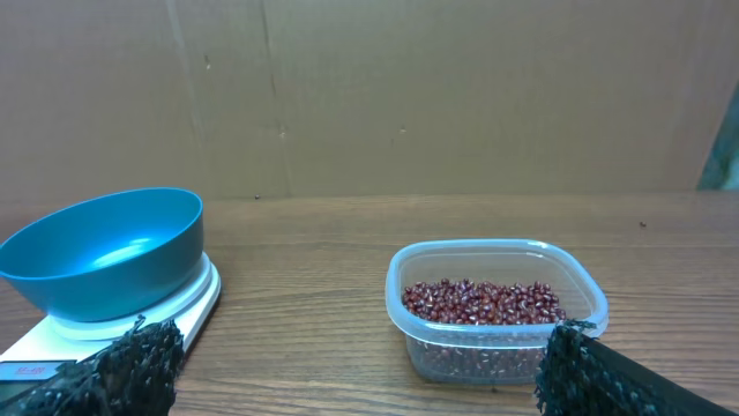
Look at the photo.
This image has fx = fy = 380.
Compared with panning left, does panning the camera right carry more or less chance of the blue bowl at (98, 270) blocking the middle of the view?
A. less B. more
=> A.
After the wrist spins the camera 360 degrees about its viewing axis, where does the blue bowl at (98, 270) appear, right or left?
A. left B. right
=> A.
